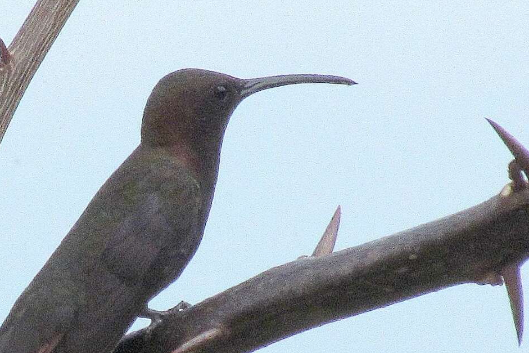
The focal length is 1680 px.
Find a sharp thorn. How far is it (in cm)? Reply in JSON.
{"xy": [514, 296], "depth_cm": 30.0}
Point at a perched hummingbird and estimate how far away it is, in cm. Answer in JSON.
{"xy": [107, 267], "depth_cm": 37.1}
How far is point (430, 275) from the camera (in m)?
0.30
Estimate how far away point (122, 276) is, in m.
0.37
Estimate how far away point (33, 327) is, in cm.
34.8
